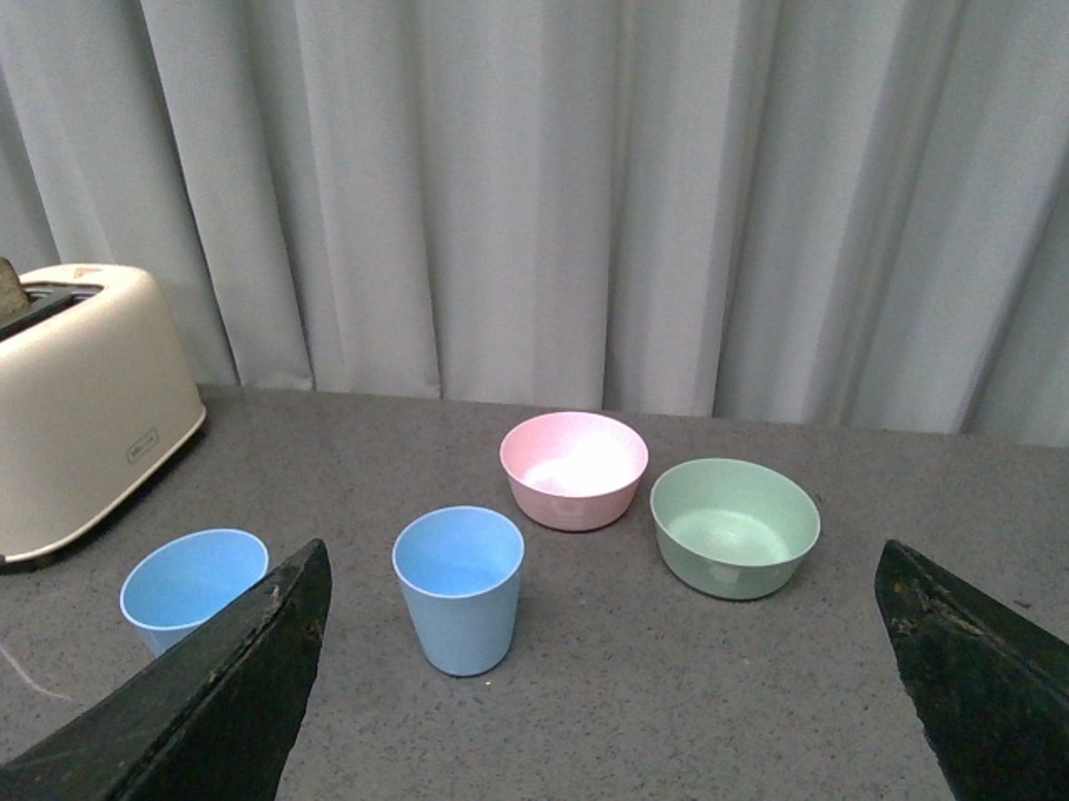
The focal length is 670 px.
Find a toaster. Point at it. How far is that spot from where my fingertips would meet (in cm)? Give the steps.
Where the fingertips would meet: pixel (587, 557), depth ≈ 10.0 cm
Toaster: pixel (102, 404), depth ≈ 52.1 cm
Forward = object depth − fingertip depth = 52.1 − 10.0 = 42.1 cm
Right of the fingertips ≈ -34.9 cm
Down from the fingertips ≈ -2.6 cm
Straight-line distance = √(forward² + right² + down²) = √(42.1² + (-34.9)² + (-2.6)²) = 54.7 cm
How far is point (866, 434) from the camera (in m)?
0.654
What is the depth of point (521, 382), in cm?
68.9
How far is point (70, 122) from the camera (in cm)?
56.8
